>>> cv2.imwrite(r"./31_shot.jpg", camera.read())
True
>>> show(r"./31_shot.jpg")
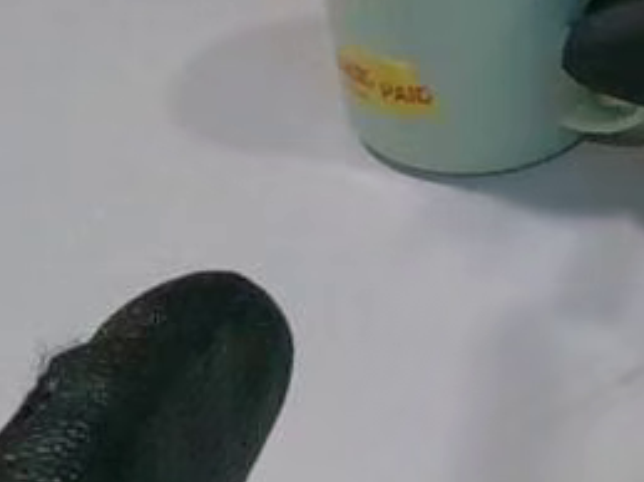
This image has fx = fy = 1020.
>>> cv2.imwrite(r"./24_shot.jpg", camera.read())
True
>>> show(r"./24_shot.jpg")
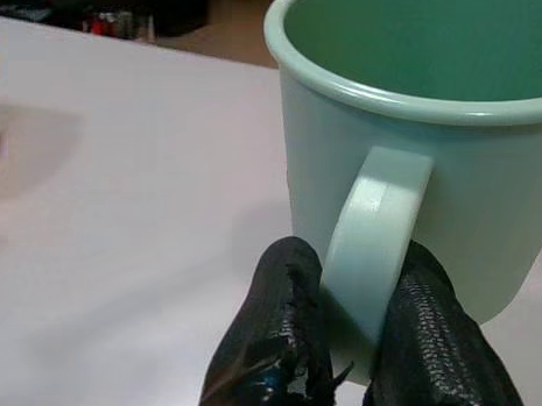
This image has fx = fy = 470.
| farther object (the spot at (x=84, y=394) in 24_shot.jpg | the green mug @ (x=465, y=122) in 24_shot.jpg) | The spot at (x=84, y=394) in 24_shot.jpg. |
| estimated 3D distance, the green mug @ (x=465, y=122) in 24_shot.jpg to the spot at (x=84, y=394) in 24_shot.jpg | 20 cm. |
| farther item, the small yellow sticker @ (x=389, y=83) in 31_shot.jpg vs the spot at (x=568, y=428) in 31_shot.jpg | The small yellow sticker @ (x=389, y=83) in 31_shot.jpg. |
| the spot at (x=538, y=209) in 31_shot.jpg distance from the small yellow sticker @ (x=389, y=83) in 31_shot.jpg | 5 cm. |
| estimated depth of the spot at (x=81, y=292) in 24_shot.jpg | 26 cm. |
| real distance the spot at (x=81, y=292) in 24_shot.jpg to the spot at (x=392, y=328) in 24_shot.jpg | 23 cm. |
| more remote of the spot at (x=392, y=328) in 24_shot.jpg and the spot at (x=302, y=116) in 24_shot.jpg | The spot at (x=302, y=116) in 24_shot.jpg. |
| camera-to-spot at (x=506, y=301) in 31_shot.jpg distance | 24 cm. |
